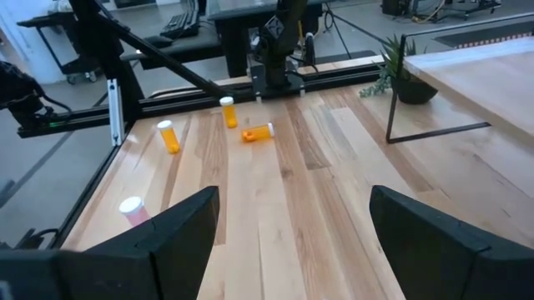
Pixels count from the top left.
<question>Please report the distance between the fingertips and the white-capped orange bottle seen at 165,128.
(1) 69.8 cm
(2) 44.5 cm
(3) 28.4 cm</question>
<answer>2</answer>
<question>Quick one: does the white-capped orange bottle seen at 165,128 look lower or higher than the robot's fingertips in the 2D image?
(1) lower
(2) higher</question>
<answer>2</answer>
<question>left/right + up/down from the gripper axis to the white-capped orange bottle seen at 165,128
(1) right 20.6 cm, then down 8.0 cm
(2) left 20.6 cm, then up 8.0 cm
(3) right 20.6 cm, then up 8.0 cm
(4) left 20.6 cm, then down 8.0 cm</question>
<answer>4</answer>
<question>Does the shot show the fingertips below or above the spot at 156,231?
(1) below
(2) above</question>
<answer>2</answer>
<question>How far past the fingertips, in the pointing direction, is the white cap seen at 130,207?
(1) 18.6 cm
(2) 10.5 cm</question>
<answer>1</answer>
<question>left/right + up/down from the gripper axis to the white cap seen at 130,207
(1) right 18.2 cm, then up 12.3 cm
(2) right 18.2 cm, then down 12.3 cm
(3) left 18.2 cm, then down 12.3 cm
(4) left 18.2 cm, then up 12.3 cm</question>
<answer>3</answer>
